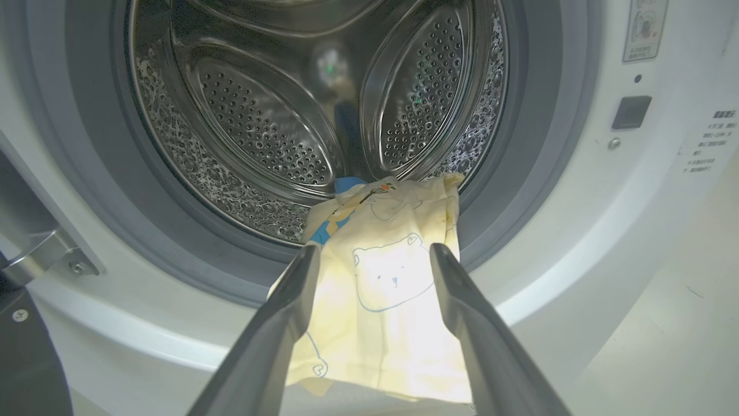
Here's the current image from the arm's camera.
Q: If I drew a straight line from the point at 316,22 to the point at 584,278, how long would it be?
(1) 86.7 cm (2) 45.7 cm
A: 2
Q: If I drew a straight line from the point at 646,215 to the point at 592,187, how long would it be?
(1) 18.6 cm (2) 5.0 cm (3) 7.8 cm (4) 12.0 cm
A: 2
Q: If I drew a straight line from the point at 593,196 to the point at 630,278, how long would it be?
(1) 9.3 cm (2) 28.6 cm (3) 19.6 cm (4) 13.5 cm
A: 1
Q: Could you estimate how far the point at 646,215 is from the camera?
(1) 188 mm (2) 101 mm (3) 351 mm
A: 1
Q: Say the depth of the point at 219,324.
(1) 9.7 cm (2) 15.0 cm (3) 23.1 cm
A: 3
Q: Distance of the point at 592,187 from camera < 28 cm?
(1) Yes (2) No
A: 1
